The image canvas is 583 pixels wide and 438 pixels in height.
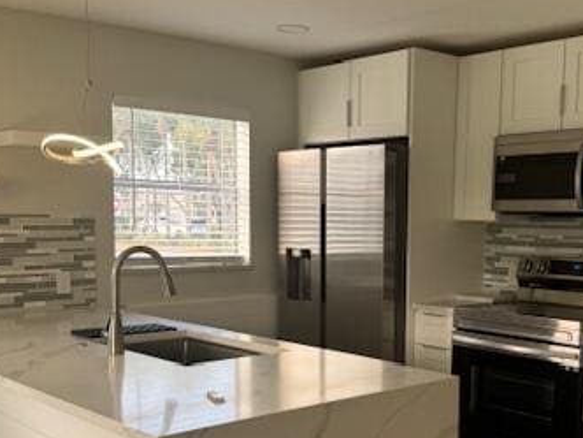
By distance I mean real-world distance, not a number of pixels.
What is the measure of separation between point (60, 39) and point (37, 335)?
5.25ft

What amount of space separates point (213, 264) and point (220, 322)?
1.09ft

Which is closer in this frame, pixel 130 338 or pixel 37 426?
pixel 37 426

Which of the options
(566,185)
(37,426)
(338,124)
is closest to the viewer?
(37,426)

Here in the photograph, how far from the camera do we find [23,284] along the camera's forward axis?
3986 mm

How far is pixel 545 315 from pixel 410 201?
3.12ft

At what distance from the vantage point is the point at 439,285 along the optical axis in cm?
448

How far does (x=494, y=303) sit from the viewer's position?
13.9 ft

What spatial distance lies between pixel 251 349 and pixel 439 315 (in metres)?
1.50

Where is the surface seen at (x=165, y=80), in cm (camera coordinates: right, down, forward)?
(-66, -73, 447)

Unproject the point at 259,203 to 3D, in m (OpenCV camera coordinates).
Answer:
(-0.19, -0.09, 4.84)

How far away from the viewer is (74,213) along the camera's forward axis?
4161 mm

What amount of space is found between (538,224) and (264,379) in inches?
103

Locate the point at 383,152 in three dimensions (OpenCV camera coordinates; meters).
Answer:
(0.48, -0.34, 4.23)

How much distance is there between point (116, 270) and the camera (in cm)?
274

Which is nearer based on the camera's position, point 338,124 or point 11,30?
point 11,30

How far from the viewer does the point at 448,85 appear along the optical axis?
4474 mm

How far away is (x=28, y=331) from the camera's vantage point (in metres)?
3.33

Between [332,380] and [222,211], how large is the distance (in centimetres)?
249

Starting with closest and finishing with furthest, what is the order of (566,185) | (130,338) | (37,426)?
(37,426) < (130,338) < (566,185)

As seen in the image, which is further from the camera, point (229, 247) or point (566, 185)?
point (229, 247)

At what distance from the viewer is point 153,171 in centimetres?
447

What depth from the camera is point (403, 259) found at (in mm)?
4288
